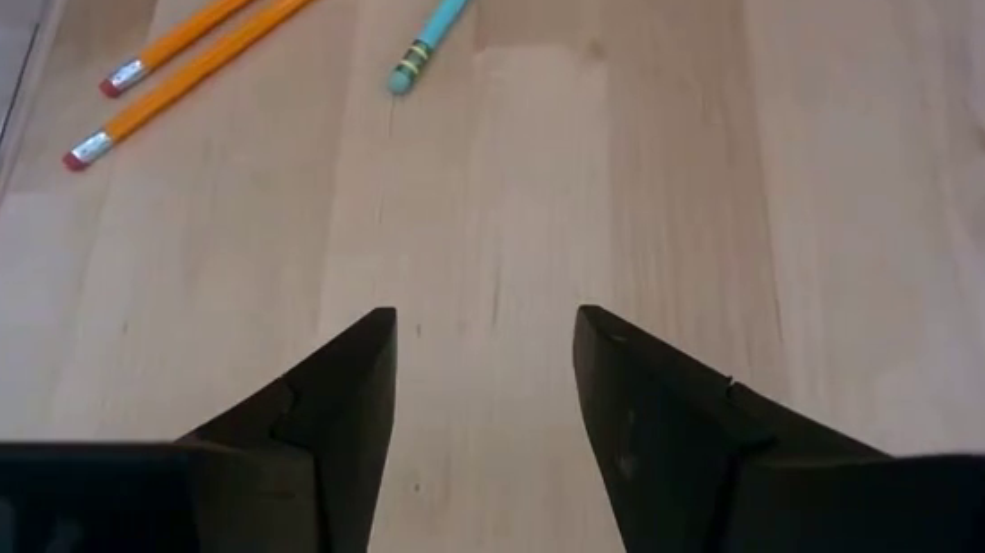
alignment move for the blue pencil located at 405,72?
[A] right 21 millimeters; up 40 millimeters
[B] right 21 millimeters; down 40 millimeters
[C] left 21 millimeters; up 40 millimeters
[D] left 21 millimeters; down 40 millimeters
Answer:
C
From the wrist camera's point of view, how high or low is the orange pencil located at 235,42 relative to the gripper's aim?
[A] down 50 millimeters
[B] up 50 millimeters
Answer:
B
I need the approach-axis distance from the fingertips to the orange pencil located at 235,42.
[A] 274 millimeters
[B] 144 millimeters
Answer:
B
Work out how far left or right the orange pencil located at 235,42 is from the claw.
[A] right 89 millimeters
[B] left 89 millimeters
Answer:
B
